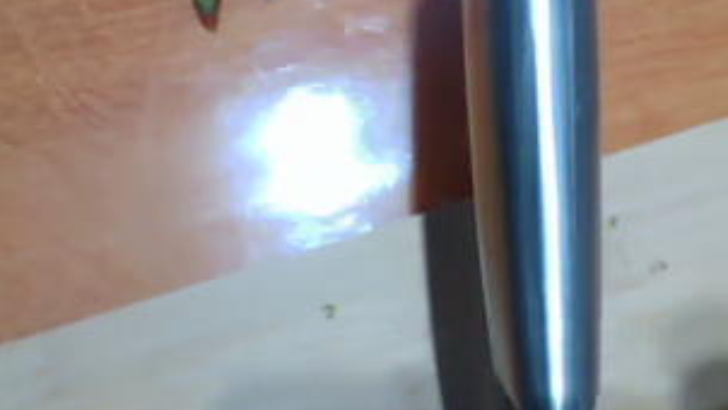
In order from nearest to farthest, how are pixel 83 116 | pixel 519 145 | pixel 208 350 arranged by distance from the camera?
pixel 519 145 < pixel 208 350 < pixel 83 116

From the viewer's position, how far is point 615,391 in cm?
28.2

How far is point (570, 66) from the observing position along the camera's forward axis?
0.179 meters

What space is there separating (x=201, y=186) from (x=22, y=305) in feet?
0.189

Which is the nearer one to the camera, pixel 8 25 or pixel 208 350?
pixel 208 350

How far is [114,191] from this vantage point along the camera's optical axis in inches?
11.69

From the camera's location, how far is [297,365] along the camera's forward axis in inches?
10.97

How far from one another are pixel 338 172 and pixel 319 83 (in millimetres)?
25

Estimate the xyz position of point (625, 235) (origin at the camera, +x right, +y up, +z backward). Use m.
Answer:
(0.069, -0.008, -0.286)

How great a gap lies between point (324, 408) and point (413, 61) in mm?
98

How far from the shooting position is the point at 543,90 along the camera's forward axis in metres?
0.178

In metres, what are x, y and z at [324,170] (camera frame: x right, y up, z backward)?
(-0.011, 0.010, -0.300)

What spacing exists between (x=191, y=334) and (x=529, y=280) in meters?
0.125

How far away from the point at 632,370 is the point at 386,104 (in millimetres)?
97

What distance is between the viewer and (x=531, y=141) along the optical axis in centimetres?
17.8

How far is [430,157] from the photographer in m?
0.301

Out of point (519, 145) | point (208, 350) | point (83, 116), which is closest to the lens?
point (519, 145)

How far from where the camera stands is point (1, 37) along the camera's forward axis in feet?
0.982

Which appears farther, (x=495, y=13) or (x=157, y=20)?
(x=157, y=20)

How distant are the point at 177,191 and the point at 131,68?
0.116 feet

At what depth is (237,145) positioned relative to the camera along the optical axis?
0.299m

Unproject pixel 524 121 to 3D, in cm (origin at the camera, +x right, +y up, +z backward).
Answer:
(2.6, 1.3, -17.8)

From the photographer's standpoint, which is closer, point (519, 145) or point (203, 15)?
point (519, 145)
